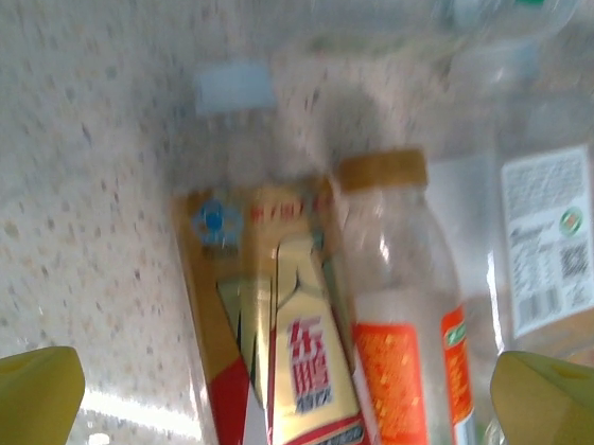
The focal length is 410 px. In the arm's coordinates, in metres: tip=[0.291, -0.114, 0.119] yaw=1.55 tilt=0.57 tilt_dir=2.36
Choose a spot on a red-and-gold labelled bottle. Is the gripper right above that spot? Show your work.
Red-and-gold labelled bottle: at (295, 367)
Going straight down, the gripper lands at: (229, 313)
Gap right in the image ≈ 0.020 m
Gap up in the image ≈ -0.020 m
Image right, in the arm's axes = (cos(yaw), sin(yaw)) = (cos(1.55), sin(1.55)) = (0.021, 1.000)
Image up, in the arm's axes = (-sin(yaw), cos(yaw)) = (-1.000, 0.021)
Move = gap right × image right + gap up × image up = 0.020 × (0.021, 1.000) + (-0.020) × (-1.000, 0.021) = (0.020, 0.020) m
Target = tip + move = (0.291, -0.114) + (0.020, 0.020) = (0.311, -0.094) m
Distance to move = √(0.020² + 0.020²) = 0.028 m
Lined up (within 0.02 m)? 0.028 ≥ 0.02, so no
